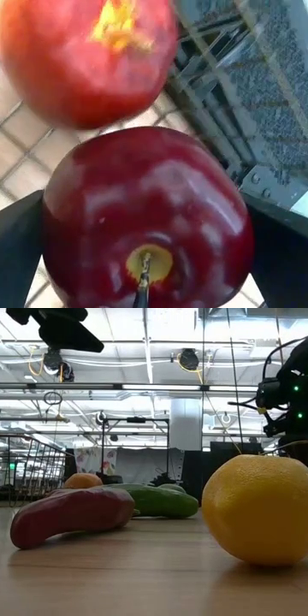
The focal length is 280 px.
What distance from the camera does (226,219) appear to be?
77 mm

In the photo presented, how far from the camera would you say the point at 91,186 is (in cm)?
7.4

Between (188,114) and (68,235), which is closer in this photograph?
(68,235)

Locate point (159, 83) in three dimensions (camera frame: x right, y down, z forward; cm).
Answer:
(0.2, -2.8, 11.3)

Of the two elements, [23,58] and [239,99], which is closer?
[23,58]

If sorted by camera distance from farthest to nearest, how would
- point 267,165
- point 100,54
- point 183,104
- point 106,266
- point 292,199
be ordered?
point 292,199, point 267,165, point 183,104, point 100,54, point 106,266

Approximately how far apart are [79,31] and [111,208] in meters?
0.060

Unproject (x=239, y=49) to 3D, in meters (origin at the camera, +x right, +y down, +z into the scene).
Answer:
(0.056, -0.071, 0.197)

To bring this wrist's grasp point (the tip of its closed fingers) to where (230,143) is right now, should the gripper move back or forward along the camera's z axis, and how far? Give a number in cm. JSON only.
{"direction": "forward", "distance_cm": 11.2}

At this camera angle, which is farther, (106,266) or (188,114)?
(188,114)

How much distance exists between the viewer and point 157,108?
202 mm

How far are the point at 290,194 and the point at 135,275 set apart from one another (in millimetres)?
218

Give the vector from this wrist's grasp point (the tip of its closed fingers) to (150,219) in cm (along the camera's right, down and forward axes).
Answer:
(0.4, -0.2, -3.7)

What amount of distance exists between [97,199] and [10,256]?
0.092 ft

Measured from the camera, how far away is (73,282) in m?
0.074

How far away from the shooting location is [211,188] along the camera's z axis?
3.08 inches

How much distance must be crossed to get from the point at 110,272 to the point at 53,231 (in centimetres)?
2.0

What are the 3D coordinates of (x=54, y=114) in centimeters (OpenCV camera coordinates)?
(-4.0, -1.6, 10.7)

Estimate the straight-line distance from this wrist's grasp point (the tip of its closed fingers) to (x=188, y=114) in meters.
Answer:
0.114

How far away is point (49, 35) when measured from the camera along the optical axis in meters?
0.088

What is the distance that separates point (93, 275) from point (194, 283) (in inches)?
1.08

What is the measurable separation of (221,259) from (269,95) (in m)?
0.176

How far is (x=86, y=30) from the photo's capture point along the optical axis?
92 millimetres

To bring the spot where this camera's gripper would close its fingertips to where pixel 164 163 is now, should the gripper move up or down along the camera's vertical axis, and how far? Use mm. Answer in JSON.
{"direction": "up", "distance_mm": 17}

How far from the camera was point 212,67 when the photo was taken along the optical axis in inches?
7.47

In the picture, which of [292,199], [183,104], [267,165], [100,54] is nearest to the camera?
[100,54]

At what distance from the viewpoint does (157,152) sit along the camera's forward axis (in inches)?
3.11
